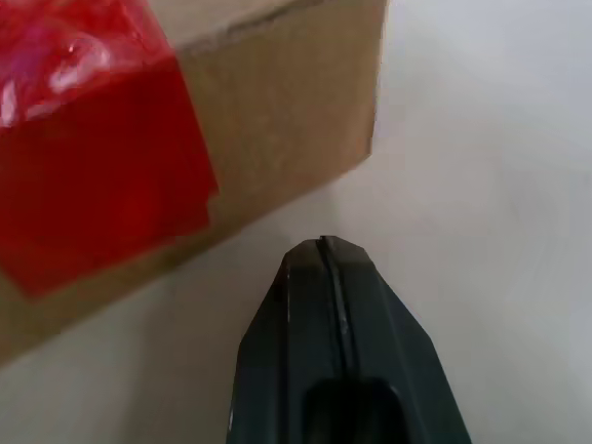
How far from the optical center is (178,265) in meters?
0.105

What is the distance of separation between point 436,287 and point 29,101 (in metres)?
0.093

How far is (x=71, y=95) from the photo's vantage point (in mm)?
63

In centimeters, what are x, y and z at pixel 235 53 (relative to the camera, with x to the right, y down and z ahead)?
(-1.1, -3.0, 7.3)

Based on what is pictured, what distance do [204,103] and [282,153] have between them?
0.091 ft

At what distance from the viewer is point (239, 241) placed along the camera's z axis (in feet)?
0.364

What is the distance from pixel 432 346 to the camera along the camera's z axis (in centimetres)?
6.4

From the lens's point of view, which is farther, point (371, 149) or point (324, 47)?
point (371, 149)

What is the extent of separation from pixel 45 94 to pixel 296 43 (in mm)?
45

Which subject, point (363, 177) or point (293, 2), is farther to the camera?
point (363, 177)

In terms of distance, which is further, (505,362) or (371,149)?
(371,149)

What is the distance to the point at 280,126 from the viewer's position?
0.304 feet

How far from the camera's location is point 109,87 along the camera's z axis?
0.212ft

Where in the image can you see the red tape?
(80, 178)

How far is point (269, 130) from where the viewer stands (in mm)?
91

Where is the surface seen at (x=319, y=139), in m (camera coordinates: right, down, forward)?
(0.006, -0.021, 0.105)

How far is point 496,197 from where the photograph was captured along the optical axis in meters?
0.116
